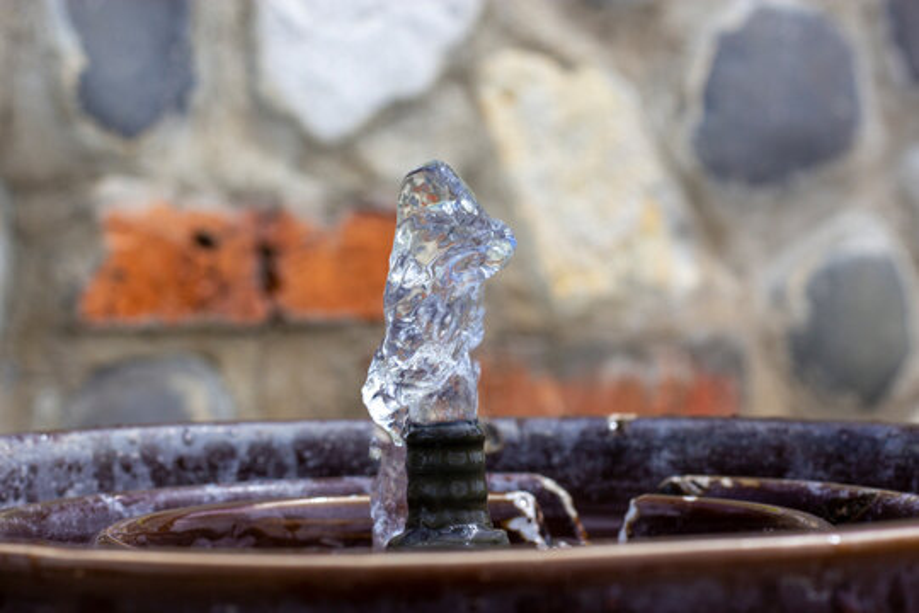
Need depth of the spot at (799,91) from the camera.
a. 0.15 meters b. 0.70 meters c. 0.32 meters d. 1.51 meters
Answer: d. 1.51 meters
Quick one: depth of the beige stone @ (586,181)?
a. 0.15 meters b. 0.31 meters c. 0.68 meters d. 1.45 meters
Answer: d. 1.45 meters
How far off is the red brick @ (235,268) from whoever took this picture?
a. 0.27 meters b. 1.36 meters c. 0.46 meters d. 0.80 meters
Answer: b. 1.36 meters
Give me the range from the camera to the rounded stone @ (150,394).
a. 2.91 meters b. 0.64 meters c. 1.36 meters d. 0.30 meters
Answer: c. 1.36 meters
